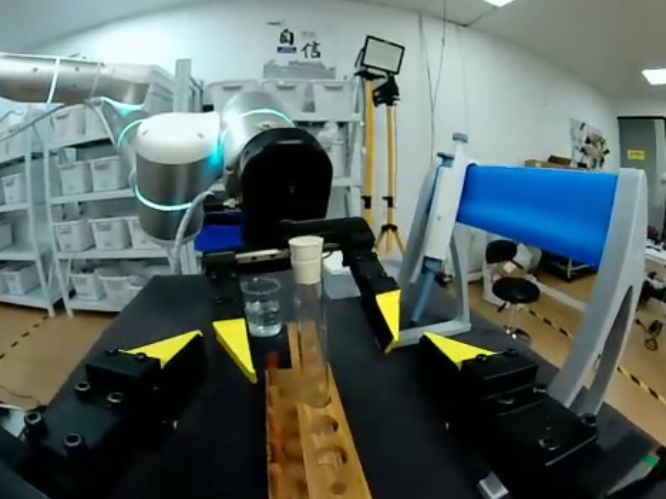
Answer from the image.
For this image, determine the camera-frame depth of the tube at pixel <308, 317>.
19.0 cm
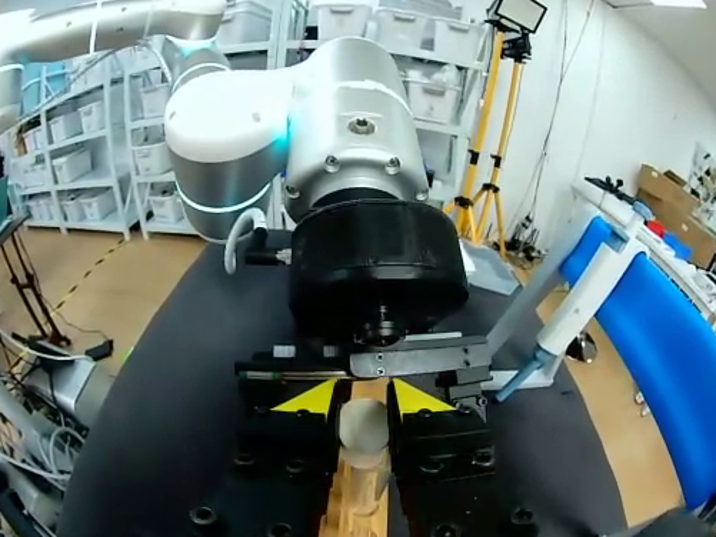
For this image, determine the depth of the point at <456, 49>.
128.7 cm
